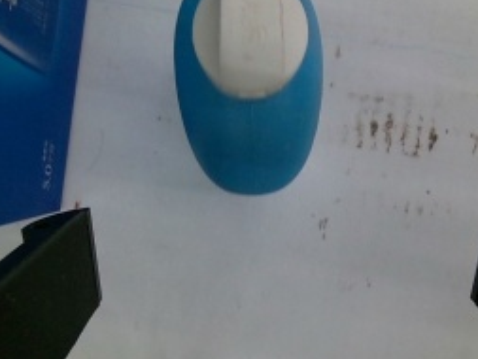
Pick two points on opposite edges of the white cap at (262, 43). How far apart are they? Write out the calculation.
True span ≈ 3.2 cm
Edge pixels: (195, 43), (307, 43)
Apparent span = 307 − 195 = 112 px
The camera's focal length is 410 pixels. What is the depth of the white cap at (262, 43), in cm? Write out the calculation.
Depth = focal length × true span / apparent span = 410 × 3.2 / 112 = 11.7 cm
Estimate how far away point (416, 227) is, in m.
0.32
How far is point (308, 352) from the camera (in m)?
0.33
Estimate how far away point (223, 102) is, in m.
0.13
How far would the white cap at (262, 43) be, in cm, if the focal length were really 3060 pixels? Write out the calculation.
Depth = focal length × true span / apparent span = 3060 × 3.2 / 112 = 87.4 cm
